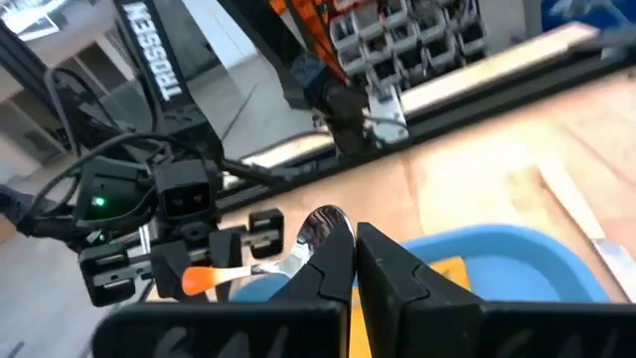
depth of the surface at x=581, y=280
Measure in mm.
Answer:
Looks like 218 millimetres.
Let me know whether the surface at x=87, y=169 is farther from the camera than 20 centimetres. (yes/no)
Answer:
yes
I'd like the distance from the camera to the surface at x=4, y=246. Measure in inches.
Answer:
The camera is 165.5 inches from the surface at x=4, y=246.
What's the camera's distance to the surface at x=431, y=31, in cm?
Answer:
178.4 centimetres from the camera.
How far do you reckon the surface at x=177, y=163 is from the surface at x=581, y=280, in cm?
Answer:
That's roughly 33.9 centimetres.
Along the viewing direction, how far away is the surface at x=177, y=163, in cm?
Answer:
It's about 30.8 centimetres away.
